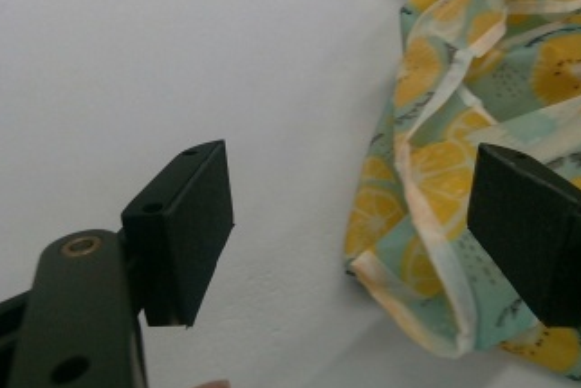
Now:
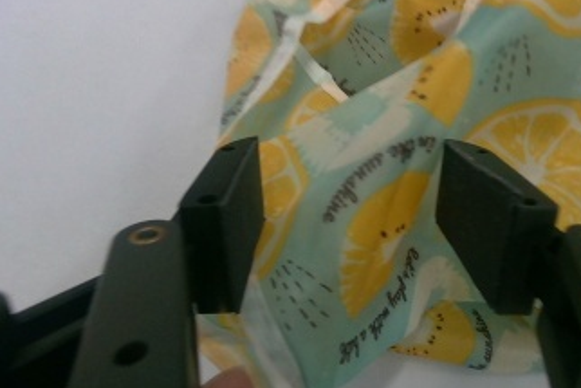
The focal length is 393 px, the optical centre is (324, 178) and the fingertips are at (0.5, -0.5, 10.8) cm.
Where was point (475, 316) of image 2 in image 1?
[578, 332]
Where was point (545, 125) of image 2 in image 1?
out of view
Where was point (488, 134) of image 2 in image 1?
out of view
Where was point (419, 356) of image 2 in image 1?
[524, 356]
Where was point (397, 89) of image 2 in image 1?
[566, 113]
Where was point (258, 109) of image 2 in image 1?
[433, 117]
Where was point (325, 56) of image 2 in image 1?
[473, 85]
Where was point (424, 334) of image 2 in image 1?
[534, 336]
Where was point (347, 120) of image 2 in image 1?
[520, 131]
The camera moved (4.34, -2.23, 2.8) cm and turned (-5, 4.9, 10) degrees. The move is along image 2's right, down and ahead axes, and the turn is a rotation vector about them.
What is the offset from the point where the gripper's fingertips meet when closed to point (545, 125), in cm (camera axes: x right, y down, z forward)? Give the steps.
In image 1: out of view, so can't triangulate
Depth by eye ≈ 14.0 cm
Right of the camera = (x - centre x) * depth / focal length = (545 - 324) * 14.0 / 393 = 7.9 cm
Down from the camera = (y - centre y) * depth / focal length = (125 - 178) * 14.0 / 393 = -1.9 cm
Offset = (right, down, depth) - fingertips = (7.9, -1.9, 14.0) - (0.5, -0.5, 10.8) = (7.4, -1.4, 3.2) cm
If I closed now, would that point be between the fingertips? no
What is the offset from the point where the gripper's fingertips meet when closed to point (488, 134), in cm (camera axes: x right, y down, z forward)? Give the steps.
In image 1: out of view, so can't triangulate
Depth by eye ≈ 13.5 cm
Right of the camera = (x - centre x) * depth / focal length = (488 - 324) * 13.5 / 393 = 5.6 cm
Down from the camera = (y - centre y) * depth / focal length = (134 - 178) * 13.5 / 393 = -1.5 cm
Offset = (right, down, depth) - fingertips = (5.6, -1.5, 13.5) - (0.5, -0.5, 10.8) = (5.1, -1.0, 2.7) cm
If I closed now, would that point be between the fingertips? no
